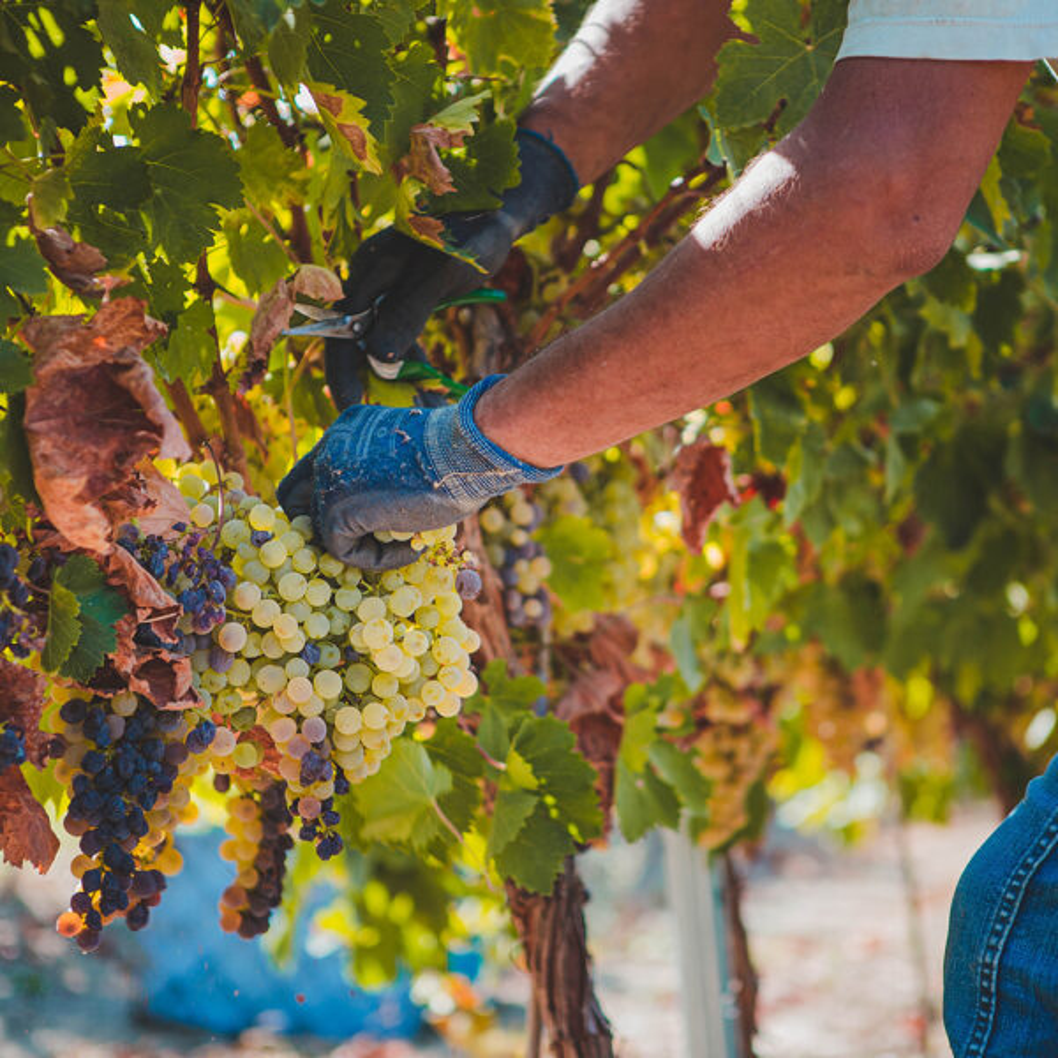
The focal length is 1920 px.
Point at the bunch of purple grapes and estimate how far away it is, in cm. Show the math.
Position in the image: (119, 804)
Endpoints: (94, 949), (138, 700)
Size in the image = √((138 − 94)² + (949 − 700)²) = 253 px
True size ≈ 15.4 cm
Depth = focal length × true size / size in the image = 1920 × 15.4 / 253 = 116.9 cm
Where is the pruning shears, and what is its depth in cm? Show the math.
Position in the image: (381, 367)
Endpoints: (284, 335), (505, 298)
Size in the image = √((505 − 284)² + (335 − 298)²) = 224 px
True size ≈ 16.1 cm
Depth = focal length × true size / size in the image = 1920 × 16.1 / 224 = 138.0 cm
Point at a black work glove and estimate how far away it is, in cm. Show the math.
Position in the image: (438, 270)
Endpoints: (328, 369), (565, 157)
Size in the image = √((565 − 328)² + (369 − 157)²) = 318 px
True size ≈ 22.9 cm
Depth = focal length × true size / size in the image = 1920 × 22.9 / 318 = 138.3 cm
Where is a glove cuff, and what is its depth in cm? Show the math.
Position in the image: (475, 454)
Endpoints: (431, 413), (510, 489)
Size in the image = √((510 − 431)² + (489 − 413)²) = 110 px
True size ≈ 7.0 cm
Depth = focal length × true size / size in the image = 1920 × 7.0 / 110 = 122.2 cm
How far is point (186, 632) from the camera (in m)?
1.160
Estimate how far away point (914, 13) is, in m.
1.102
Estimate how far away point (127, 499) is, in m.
1.104
